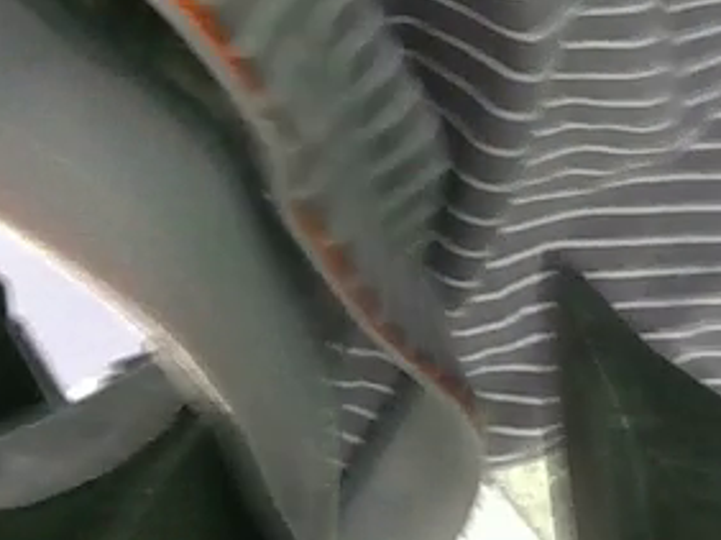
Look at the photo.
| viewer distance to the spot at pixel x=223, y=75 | 9.0 cm |
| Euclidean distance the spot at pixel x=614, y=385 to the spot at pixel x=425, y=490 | 4.9 cm |
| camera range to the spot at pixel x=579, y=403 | 9.7 cm |
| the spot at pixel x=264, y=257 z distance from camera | 10.0 cm |
